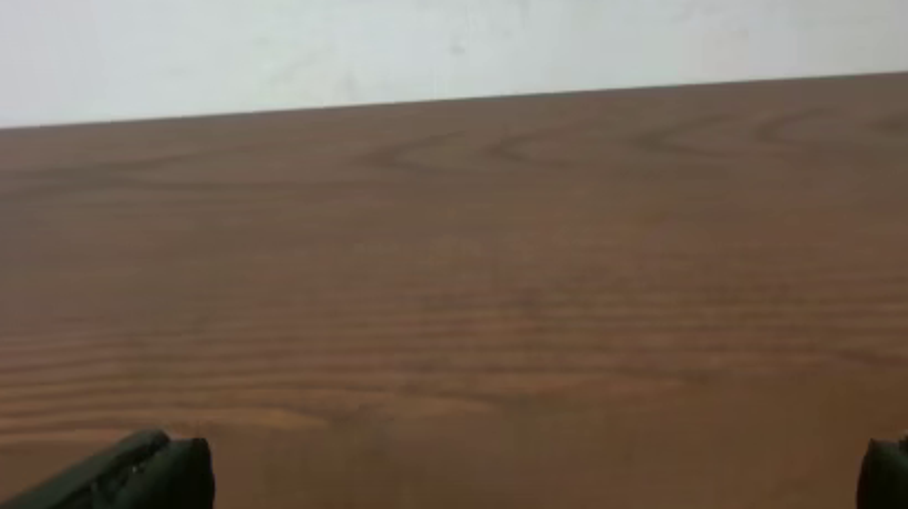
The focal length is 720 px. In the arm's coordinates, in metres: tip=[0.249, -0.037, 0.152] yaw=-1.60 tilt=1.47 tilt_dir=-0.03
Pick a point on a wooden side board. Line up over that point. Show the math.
Wooden side board: at (539, 328)
Where the gripper would land: below the image
Offset right in the image ~ -0.001 m
Offset up in the image ~ 0.218 m
Image right, in the arm's axes = (cos(yaw), sin(yaw)) = (cos(-1.60), sin(-1.60)) = (-0.029, -1.000)
Image up, in the arm's axes = (-sin(yaw), cos(yaw)) = (1.000, -0.029)
Move = offset right * image right + offset up * image up = -0.001 * (-0.029, -1.000) + 0.218 * (1.000, -0.029) = (0.218, -0.005) m
New position = tip + move = (0.249, -0.037) + (0.218, -0.005) = (0.467, -0.042) m
Length of the move = sqrt(0.218**2 + (-0.005)**2) = 0.218 m
Lined up before the move (within 0.02 m)? 0.218 >= 0.02, so no
